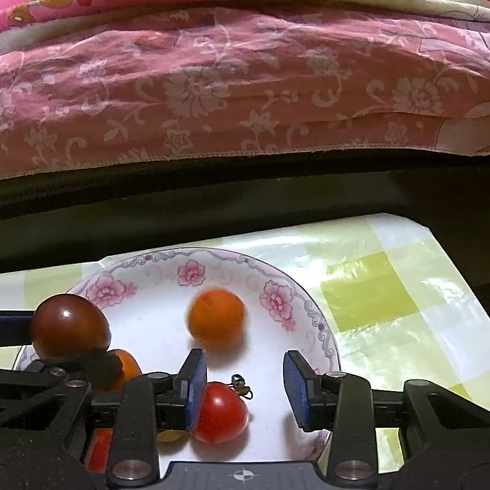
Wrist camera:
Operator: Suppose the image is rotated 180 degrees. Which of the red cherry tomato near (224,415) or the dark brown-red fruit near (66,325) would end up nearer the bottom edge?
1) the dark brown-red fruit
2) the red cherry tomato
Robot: 1
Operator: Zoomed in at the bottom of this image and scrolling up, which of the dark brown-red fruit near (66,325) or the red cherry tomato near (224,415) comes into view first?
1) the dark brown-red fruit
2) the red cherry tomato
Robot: 2
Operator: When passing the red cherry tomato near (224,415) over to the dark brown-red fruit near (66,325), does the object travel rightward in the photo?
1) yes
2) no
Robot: 2
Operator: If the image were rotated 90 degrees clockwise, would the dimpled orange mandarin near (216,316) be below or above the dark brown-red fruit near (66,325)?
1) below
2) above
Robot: 1
